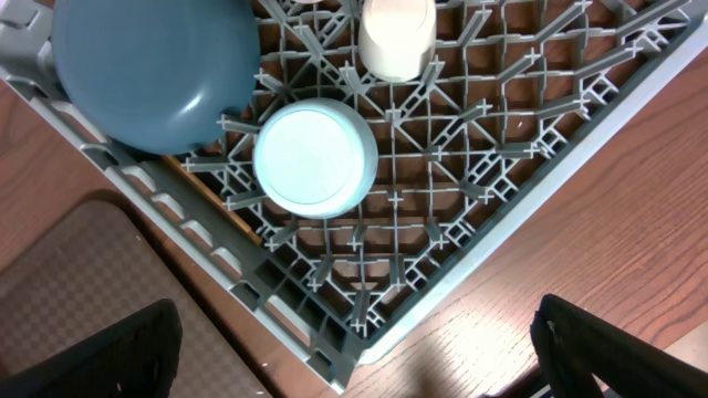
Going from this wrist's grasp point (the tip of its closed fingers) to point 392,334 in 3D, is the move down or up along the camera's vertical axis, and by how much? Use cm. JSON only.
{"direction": "down", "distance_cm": 11.4}

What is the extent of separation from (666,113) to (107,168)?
0.552m

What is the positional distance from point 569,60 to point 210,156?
15.66 inches

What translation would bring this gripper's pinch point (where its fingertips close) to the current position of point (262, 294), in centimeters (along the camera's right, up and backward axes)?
(-8.5, -6.0, -25.4)

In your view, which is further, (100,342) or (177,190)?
(177,190)

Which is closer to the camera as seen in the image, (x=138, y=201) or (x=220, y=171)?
(x=138, y=201)

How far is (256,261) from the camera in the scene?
38.3cm

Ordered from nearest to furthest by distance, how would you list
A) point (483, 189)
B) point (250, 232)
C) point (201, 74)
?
point (201, 74)
point (483, 189)
point (250, 232)

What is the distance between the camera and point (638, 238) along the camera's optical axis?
0.380 meters

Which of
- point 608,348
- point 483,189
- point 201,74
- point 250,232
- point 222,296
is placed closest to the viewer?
point 608,348

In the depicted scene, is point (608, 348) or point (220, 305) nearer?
point (608, 348)

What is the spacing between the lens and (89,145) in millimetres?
331

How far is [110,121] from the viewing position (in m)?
0.326

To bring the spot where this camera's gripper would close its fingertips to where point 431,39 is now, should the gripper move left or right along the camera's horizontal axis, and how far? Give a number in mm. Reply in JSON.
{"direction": "right", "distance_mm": 69}

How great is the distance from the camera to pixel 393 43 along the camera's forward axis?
0.943 feet

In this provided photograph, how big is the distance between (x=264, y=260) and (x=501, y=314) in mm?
273

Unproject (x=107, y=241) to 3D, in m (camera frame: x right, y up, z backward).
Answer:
(-0.302, -0.055, -0.443)

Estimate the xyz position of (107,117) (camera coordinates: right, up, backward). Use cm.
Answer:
(-22.2, 7.3, -32.5)

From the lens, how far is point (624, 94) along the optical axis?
1.139ft

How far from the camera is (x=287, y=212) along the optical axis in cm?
40.9

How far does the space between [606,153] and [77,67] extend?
52.2cm

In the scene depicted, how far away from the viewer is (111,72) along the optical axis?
1.037ft

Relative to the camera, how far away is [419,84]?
0.369 metres

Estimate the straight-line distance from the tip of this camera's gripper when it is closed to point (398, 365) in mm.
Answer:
373

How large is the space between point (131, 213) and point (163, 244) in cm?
5.5

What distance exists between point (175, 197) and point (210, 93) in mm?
118

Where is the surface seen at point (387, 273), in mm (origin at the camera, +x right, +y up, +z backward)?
(42, -86, -404)
